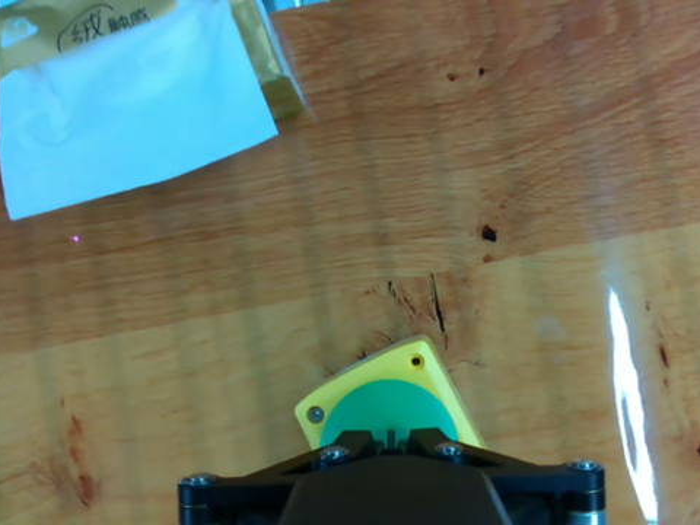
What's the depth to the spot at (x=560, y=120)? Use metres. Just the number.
0.365

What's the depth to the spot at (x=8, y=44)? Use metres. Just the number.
0.338

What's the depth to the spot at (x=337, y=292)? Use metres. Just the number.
0.375

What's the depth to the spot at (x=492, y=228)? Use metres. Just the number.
0.367

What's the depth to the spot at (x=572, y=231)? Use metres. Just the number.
0.362

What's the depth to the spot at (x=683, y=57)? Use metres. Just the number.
0.360

